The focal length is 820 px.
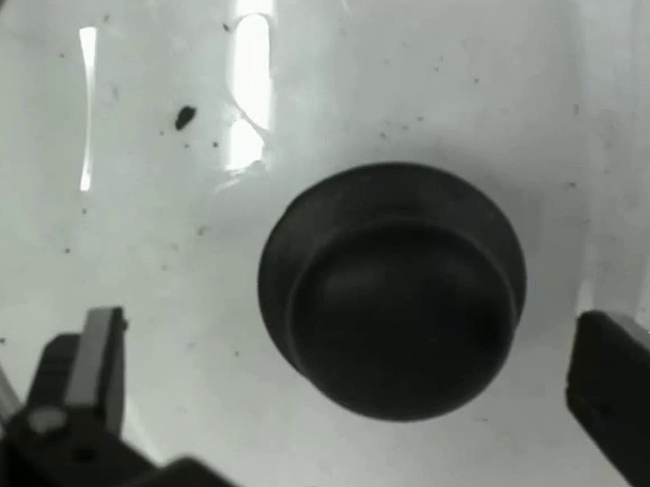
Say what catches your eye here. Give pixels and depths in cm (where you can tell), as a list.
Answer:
- dark knob (401,324): 18.9 cm
- glass lid (390,68)

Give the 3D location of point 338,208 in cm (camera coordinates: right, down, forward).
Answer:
(0.3, -0.9, 20.7)

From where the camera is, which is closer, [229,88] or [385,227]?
[385,227]

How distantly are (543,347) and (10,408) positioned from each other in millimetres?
161

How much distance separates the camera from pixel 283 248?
21.4 centimetres

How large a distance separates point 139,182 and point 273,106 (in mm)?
44

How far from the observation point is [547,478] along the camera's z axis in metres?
0.26

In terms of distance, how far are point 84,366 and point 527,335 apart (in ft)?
0.49

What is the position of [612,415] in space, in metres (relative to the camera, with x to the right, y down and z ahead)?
(0.051, 0.031, 0.157)

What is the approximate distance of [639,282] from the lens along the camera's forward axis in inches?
9.47

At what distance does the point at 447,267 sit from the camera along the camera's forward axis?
189mm

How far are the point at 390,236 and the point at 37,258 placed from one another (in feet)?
0.36

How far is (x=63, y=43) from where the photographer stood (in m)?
0.21

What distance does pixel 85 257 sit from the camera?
0.23 metres

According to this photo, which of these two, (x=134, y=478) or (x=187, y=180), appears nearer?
(x=134, y=478)

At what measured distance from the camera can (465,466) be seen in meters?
0.26

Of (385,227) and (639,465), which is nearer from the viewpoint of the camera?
(639,465)

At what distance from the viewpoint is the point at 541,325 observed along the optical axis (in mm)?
244
